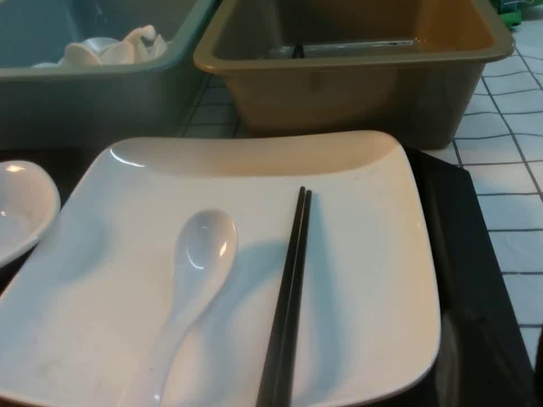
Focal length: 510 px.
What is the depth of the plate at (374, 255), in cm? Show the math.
Actual size: about 24.5 cm
Opposite edges: (15, 279), (434, 266)
Size in pixels = sqrt((434 - 15)^2 + (279 - 266)^2) = 419 px
Distance = focal length * actual size / size in pixels = 510 * 24.5 / 419 = 29.8 cm
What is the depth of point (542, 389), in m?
0.105
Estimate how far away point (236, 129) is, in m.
0.461
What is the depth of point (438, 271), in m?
0.300
